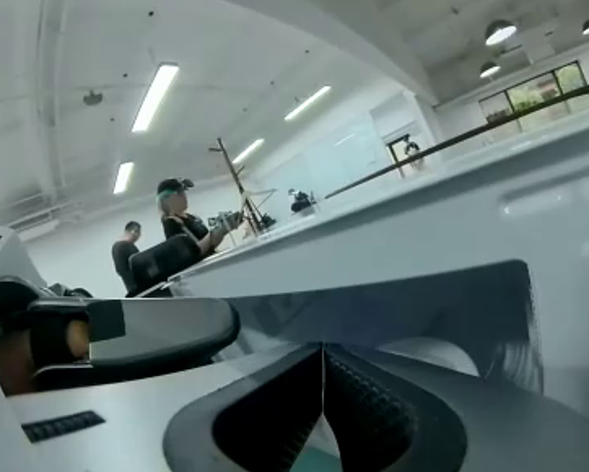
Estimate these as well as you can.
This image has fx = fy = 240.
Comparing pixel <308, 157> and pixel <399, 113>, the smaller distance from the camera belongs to pixel <399, 113>.
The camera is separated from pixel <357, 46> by 179 cm.
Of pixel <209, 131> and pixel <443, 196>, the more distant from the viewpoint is pixel <209, 131>.
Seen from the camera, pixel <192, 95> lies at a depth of 341 cm.
